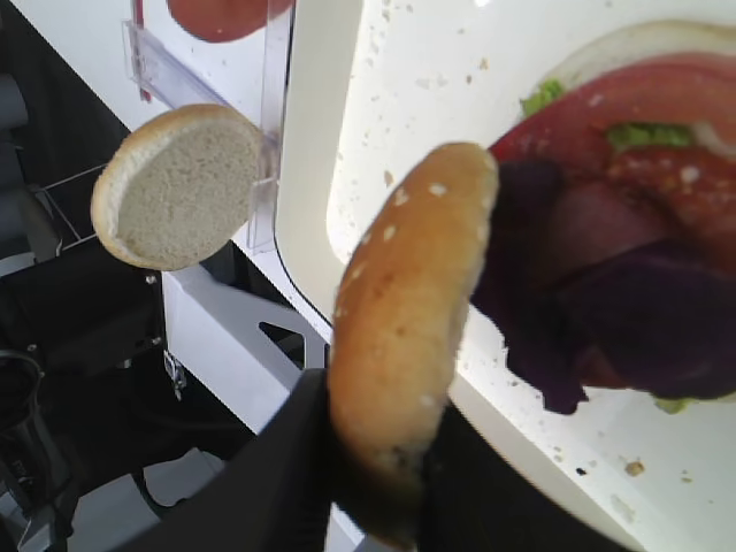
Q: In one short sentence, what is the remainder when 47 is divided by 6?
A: The remainder is 5.
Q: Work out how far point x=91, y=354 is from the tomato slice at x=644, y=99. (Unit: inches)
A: 16.7 in
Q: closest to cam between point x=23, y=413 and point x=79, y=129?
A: point x=23, y=413
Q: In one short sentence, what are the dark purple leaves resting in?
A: The dark purple leaves are resting in the white tray.
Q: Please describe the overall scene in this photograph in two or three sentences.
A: A seeded bun piece is held at the dark gripper in the foreground, above the edge of a white tray scattered with crumbs. Inside the tray are red slices resembling tomato, dark purple leaves and bits of green. Another pale, round bun piece lies outside the tray, with dark equipment and white structural parts visible on the left.
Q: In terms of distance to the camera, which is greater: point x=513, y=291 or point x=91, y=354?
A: point x=91, y=354
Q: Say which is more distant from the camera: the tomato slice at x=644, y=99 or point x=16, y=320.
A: point x=16, y=320
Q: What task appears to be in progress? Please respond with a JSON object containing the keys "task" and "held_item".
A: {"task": "assembling a sandwich or burger", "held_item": "seeded bun piece"}
